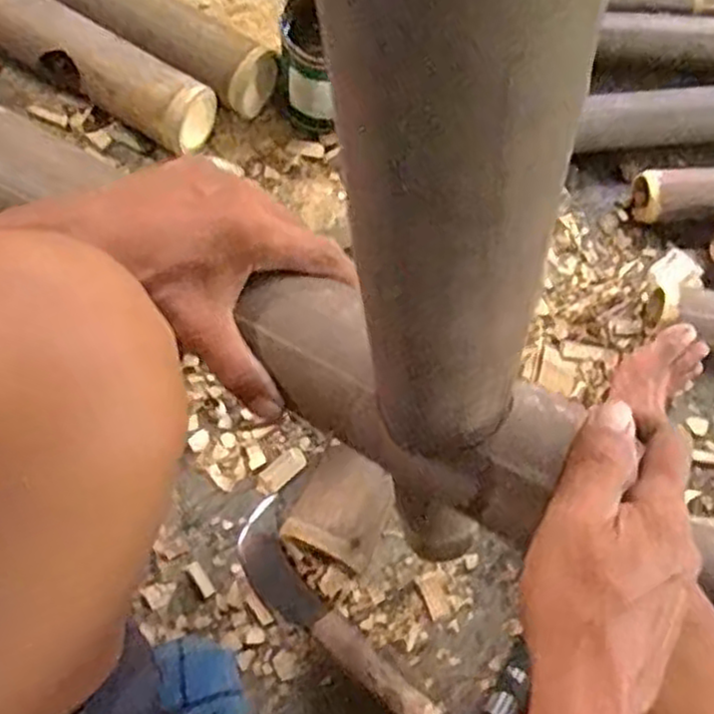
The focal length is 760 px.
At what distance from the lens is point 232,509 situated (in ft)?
2.363

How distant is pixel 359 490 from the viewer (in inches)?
26.60

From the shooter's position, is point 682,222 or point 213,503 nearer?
point 213,503

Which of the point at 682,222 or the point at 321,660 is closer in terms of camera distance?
the point at 321,660

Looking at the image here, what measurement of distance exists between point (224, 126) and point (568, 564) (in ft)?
2.193

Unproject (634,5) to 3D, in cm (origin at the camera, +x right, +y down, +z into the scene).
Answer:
(31.4, -39.8, 84.2)

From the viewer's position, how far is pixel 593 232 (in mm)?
821

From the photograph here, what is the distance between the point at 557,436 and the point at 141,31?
677 millimetres

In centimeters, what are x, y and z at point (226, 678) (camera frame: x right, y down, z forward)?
(-9.8, 24.3, 58.4)

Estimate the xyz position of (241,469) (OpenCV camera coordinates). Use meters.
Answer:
(-0.109, 0.107, 0.733)

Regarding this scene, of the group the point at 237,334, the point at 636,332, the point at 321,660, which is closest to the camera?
the point at 237,334

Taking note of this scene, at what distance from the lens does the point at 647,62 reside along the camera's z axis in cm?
85.6

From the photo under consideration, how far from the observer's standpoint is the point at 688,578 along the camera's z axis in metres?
0.328

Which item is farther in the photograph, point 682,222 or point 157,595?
point 682,222

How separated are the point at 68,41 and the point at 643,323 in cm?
66.2

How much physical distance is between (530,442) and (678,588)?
0.089m

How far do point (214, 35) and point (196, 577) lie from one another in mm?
549

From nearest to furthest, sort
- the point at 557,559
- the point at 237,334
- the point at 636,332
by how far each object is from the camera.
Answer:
the point at 557,559 → the point at 237,334 → the point at 636,332

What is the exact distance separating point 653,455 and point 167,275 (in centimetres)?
24.9

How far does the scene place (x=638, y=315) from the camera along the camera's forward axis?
78.4 cm

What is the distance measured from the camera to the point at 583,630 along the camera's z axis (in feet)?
0.963

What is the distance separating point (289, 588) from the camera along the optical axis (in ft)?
2.295

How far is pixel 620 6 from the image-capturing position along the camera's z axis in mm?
842
